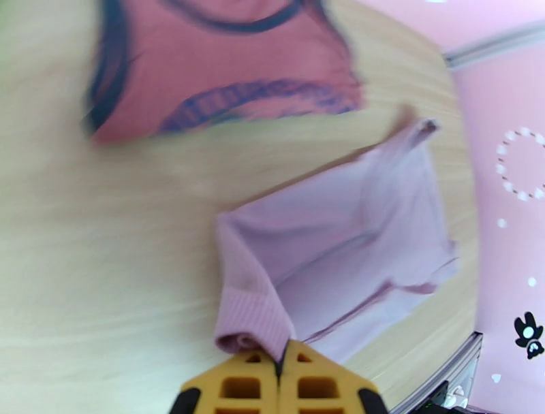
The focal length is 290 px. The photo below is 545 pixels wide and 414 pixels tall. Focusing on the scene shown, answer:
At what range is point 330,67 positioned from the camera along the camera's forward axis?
0.288 meters

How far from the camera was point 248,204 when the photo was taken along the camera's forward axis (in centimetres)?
26.7

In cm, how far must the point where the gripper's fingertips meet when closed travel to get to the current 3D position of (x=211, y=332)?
17.5

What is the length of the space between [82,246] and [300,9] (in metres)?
0.348

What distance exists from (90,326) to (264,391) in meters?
0.210

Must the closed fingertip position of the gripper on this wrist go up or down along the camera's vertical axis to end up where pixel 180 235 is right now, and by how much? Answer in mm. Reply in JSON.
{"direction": "up", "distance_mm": 29}

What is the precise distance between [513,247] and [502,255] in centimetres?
3.9

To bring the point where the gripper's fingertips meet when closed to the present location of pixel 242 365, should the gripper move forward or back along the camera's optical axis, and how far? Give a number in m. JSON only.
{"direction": "back", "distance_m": 0.018}

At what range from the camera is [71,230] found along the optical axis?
19.0 centimetres

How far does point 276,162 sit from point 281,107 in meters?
0.055

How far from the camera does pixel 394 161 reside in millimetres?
369

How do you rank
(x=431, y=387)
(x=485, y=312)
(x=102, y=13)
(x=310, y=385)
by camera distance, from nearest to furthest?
1. (x=310, y=385)
2. (x=102, y=13)
3. (x=431, y=387)
4. (x=485, y=312)

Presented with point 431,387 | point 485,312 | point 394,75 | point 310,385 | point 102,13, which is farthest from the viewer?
point 485,312

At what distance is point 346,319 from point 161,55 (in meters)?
0.343

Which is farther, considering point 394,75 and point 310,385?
point 394,75

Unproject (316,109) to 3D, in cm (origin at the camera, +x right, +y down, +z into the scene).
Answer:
(4.3, -10.9, 28.6)

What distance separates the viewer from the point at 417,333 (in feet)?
1.286

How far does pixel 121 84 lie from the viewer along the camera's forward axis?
18.4 cm

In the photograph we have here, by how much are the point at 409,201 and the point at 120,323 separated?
38.9cm

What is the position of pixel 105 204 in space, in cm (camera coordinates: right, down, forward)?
(-14.2, -0.7, 20.6)

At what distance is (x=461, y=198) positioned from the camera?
0.474 meters

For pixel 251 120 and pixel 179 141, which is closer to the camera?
pixel 179 141

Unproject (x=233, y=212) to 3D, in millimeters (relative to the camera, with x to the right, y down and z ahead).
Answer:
(-38, 0, 259)

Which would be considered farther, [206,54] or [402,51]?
[402,51]

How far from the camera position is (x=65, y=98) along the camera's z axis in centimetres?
18.5

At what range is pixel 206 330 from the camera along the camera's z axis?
241 millimetres

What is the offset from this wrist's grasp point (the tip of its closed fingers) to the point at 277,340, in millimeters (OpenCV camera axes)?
(-2, -9, -9)
